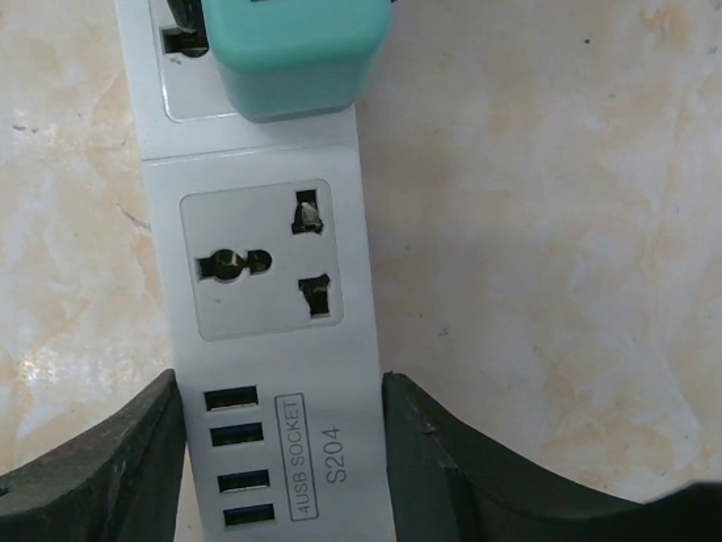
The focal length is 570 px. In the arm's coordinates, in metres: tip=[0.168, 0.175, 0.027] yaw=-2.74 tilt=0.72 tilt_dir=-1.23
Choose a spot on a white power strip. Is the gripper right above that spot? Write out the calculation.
White power strip: pixel (251, 184)
Spot straight below the gripper: (292, 385)
Gap right in the image ≈ -0.010 m
Gap up in the image ≈ 0.050 m
Image right, in the arm's axes = (cos(yaw), sin(yaw)) = (cos(-2.74), sin(-2.74)) = (-0.920, -0.391)
Image up, in the arm's axes = (-sin(yaw), cos(yaw)) = (0.391, -0.920)
Move = gap right * image right + gap up * image up = -0.010 * (-0.920, -0.391) + 0.050 * (0.391, -0.920) = (0.029, -0.042) m
Target = tip + move = (0.168, 0.175) + (0.029, -0.042) = (0.197, 0.133) m
Distance to move = sqrt(0.029^2 + (-0.042)^2) = 0.051 m
Lined up (within 0.02 m)? 0.051 >= 0.02, so no
